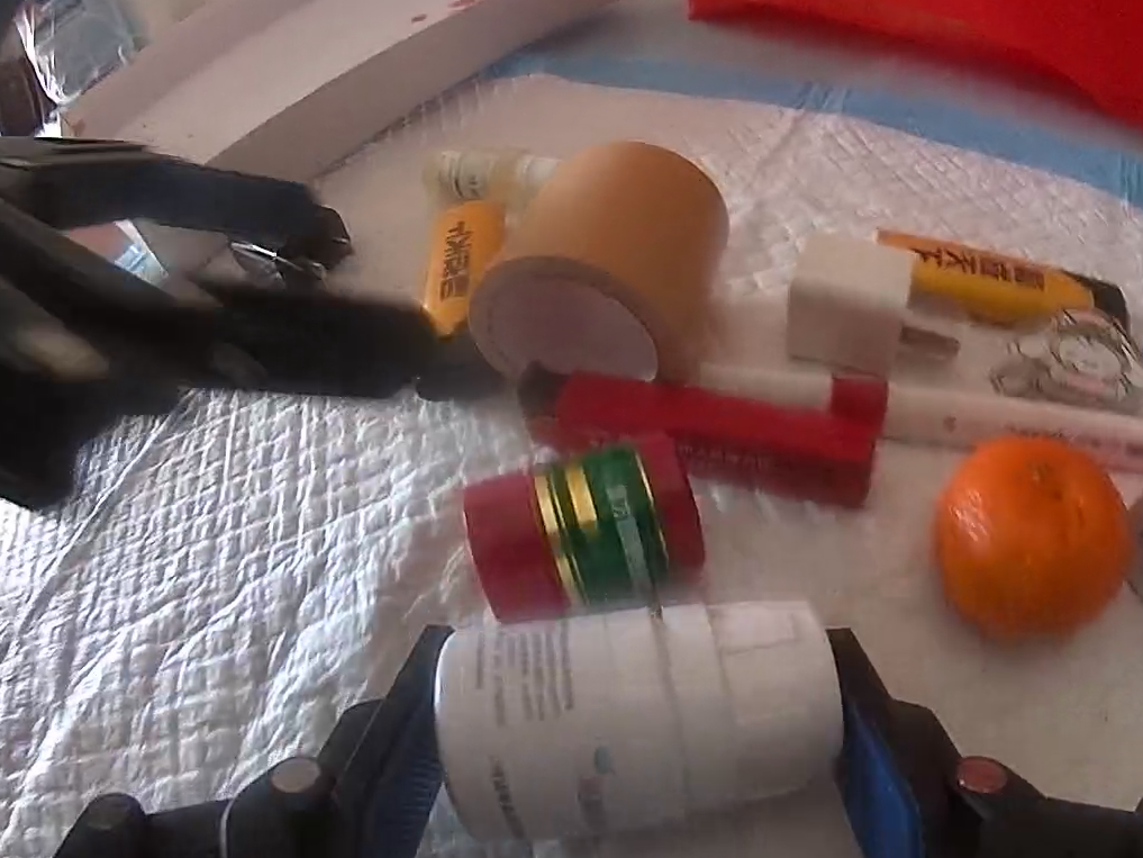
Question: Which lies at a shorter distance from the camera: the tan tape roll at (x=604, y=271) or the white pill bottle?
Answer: white pill bottle

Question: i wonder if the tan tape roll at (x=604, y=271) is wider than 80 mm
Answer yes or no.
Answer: No

